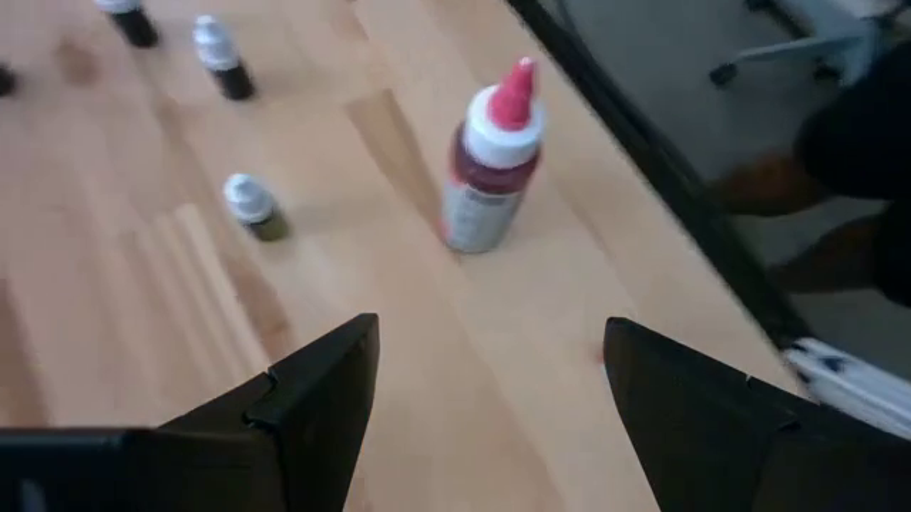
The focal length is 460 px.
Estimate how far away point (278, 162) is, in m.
0.256
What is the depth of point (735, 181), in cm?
89.6
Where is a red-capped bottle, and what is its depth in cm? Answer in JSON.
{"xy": [498, 134], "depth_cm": 15.7}
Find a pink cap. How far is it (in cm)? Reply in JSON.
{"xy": [510, 100], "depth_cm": 14.9}
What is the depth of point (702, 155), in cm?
126.9
